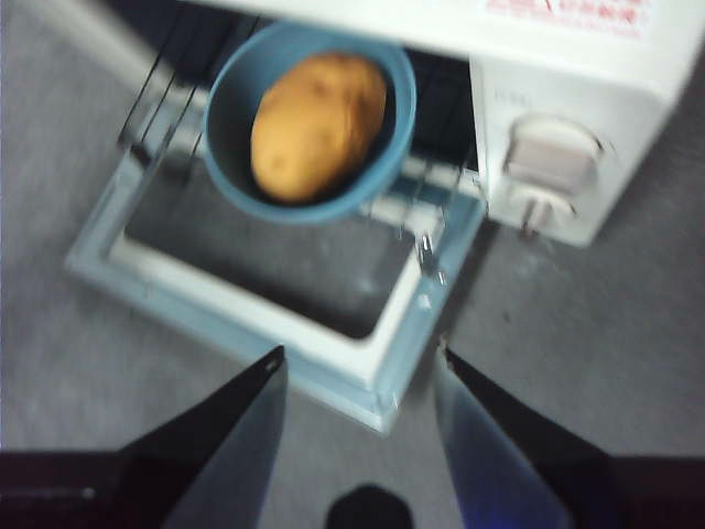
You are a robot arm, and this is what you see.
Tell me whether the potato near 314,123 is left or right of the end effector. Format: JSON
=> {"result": "left"}
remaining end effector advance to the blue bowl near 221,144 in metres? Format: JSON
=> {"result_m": 0.184}
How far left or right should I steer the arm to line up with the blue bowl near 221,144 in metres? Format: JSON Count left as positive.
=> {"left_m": 0.082}
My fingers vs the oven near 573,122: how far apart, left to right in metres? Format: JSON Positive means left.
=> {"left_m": -0.082}
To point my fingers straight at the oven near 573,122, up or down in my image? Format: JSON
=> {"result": "up"}
